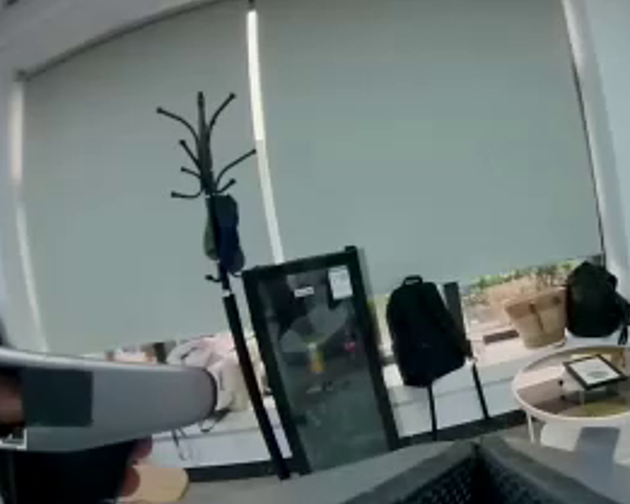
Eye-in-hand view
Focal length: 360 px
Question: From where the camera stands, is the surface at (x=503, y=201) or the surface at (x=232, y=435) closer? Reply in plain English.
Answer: Closer: the surface at (x=503, y=201)

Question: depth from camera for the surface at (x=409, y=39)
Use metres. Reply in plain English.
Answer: Around 1.91 meters.

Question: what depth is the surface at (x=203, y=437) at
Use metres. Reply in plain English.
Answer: The camera is 2.16 meters from the surface at (x=203, y=437).

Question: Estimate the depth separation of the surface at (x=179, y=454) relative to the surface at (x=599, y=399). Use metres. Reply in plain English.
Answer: Roughly 1.33 meters farther from the camera.

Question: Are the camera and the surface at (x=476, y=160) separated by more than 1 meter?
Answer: Yep.

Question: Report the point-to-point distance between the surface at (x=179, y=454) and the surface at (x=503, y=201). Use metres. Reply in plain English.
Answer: Roughly 2.45 meters.

